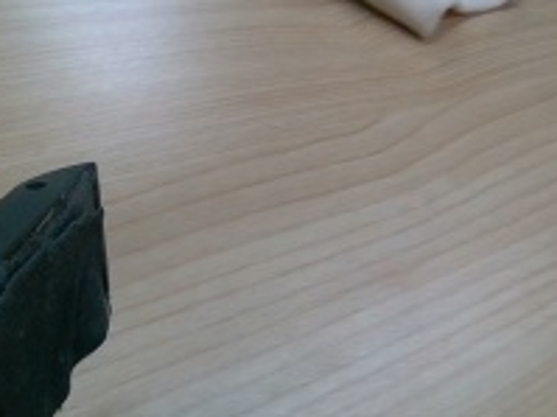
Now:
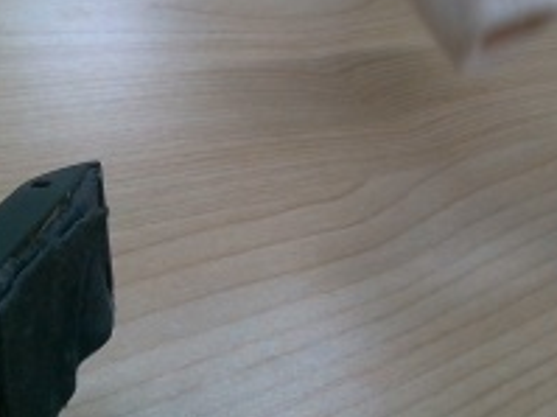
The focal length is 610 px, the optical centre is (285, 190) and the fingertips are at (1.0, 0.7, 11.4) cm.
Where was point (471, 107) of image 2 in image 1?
[481, 50]
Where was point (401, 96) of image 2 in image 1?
[413, 43]
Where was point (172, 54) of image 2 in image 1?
[197, 15]
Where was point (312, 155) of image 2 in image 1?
[329, 99]
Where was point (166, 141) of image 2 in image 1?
[196, 90]
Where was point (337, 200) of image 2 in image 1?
[353, 134]
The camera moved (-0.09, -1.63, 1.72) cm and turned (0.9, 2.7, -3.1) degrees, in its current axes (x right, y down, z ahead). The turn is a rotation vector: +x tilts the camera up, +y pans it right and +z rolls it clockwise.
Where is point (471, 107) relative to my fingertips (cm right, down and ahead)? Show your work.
Match in image 1: (481, 50)
Lens distortion: small
With the camera's turn undone = (481, 50) rotated by (-0.9, -2.7, 3.1) degrees = (456, 72)
Disparity in y = 72 − 107 = -35 px
Pixels from centre = 72 − 190 = -118 px
Depth = (focal length × move down − pixels from centre × move ahead) ÷ disparity = (610 × (-1.63) − (-118) × 1.72) ÷ (-35) = (-994.3 − (-202.96)) ÷ (-35) = -791.34 ÷ (-35) = 22.6 cm
Right of the camera = (x − centre x) × depth ÷ focal length = (471 − 285) × 22.6 ÷ 610 = 6.9 cm
Down from the camera = (y − centre y) × depth ÷ focal length = (107 − 190) × 22.6 ÷ 610 = -3.1 cm
From the fingertips = (right, down, depth) − fingertips = (6.9, -3.1, 22.6) − (1.0, 0.7, 11.4) = (5.9, -3.8, 11.2) cm
Would closing now pinch that exact spot? no
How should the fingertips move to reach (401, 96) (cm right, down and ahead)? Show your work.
Match in image 1: (413, 43)
Lens distortion: small
With the camera's turn undone = (413, 43) rotated by (-0.9, -2.7, 3.1) degrees = (390, 61)
Disparity in y = 61 − 96 = -35 px
Pixels from centre = 61 − 190 = -129 px
Depth = (focal length × move down − pixels from centre × move ahead) ÷ disparity = (610 × (-1.63) − (-129) × 1.72) ÷ (-35) = (-994.3 − (-221.88)) ÷ (-35) = -772.42 ÷ (-35) = 22.1 cm
Right of the camera = (x − centre x) × depth ÷ focal length = (401 − 285) × 22.1 ÷ 610 = 4.2 cm
Down from the camera = (y − centre y) × depth ÷ focal length = (96 − 190) × 22.1 ÷ 610 = -3.4 cm
From the fingertips = (right, down, depth) − fingertips = (4.2, -3.4, 22.1) − (1.0, 0.7, 11.4) = (3.2, -4.1, 10.7) cm
Would closing now pinch that exact spot? no
